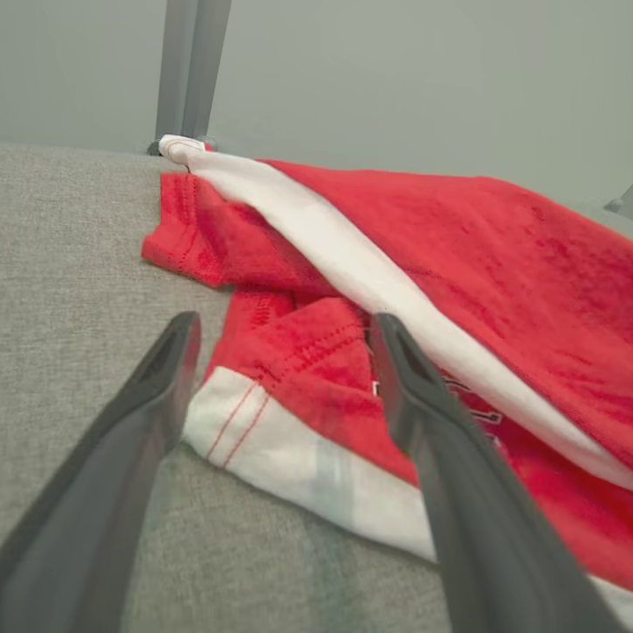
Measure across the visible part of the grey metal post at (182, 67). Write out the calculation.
Real size ≈ 6.9 cm
Opposite edges: (161, 65), (217, 72)
Size in pixels = √((217 - 161)² + (72 - 65)²) = 56 px
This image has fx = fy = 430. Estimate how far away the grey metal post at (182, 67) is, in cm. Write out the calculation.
Depth = focal length · real size / size in pixels = 430 · 6.9 / 56 = 53.0 cm
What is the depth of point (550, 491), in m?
0.14
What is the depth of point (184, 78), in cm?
50.9
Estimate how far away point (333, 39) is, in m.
0.53
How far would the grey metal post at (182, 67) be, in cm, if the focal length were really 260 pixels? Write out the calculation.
Depth = focal length · real size / size in pixels = 260 · 6.9 / 56 = 32.0 cm
